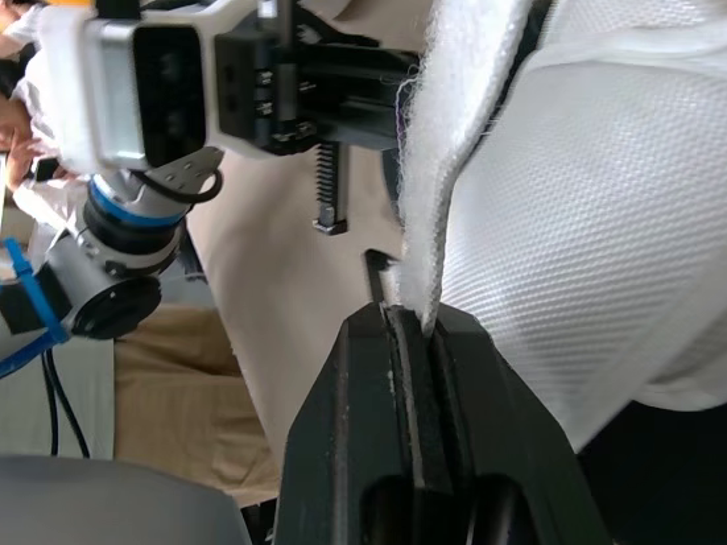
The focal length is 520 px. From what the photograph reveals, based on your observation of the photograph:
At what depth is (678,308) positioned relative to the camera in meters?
0.092

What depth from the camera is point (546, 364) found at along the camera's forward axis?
107 millimetres

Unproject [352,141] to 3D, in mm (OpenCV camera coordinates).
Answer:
(-4, -45, 179)

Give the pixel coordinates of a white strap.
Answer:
(465,78)

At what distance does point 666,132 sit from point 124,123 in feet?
0.447

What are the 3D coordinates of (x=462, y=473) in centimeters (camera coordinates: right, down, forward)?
(1.1, 2.2, 5.7)

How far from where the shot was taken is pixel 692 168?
0.296 ft

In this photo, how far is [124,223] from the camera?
0.942ft

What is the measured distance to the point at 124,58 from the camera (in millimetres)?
139

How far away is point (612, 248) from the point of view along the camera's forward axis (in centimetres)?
9.7

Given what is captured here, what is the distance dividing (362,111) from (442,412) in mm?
128

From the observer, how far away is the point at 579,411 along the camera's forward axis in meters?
0.105

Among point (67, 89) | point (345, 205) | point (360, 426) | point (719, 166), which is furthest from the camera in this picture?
point (345, 205)

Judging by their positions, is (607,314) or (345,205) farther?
(345,205)

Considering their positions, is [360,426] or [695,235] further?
[695,235]

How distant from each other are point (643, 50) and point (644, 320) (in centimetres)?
5.4

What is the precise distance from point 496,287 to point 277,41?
10.7 cm

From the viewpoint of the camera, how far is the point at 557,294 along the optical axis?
104 mm
